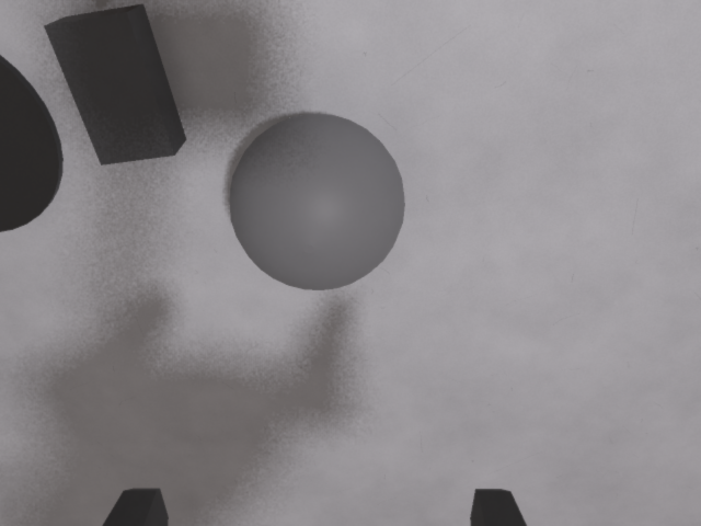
Pixel (324, 362) and pixel (236, 54): which of them is farther from the lens? Answer: pixel (324, 362)
Estimate how far from the lens the block at (118, 83) is. Answer: 21.8 cm
How far off is the ball at (317, 202) from whoever took this picture? Answer: 19.1 cm
closest to cam between pixel (624, 406) and pixel (581, 204)? Answer: pixel (581, 204)
Farther one, pixel (411, 262) or pixel (99, 498)? Answer: pixel (99, 498)
